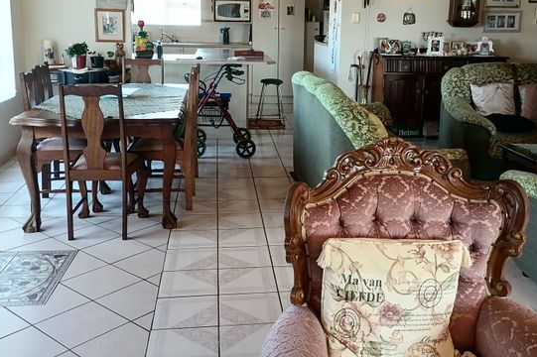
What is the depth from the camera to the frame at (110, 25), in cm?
646.4
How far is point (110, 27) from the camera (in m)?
6.452
